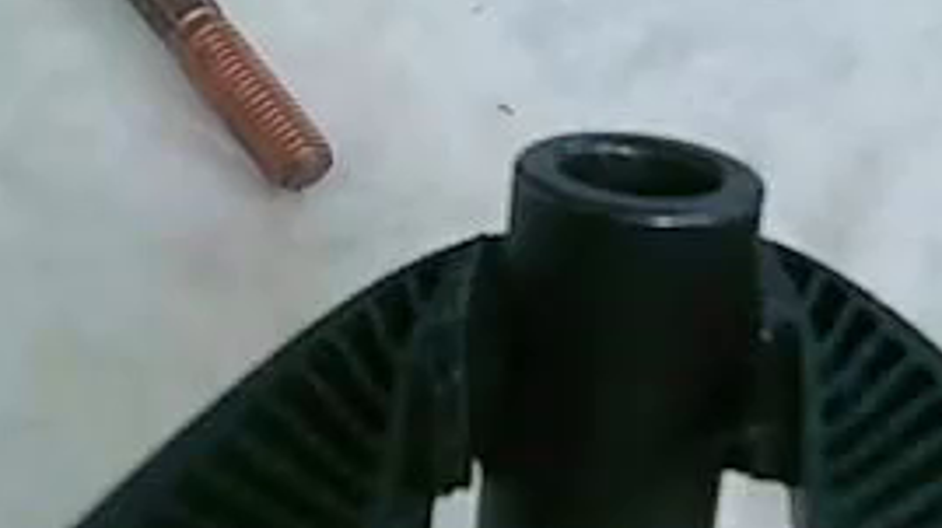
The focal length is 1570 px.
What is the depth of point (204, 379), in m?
0.211
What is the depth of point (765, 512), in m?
0.215
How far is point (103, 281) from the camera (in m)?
0.217
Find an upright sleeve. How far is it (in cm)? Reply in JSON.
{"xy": [611, 435], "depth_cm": 12.1}
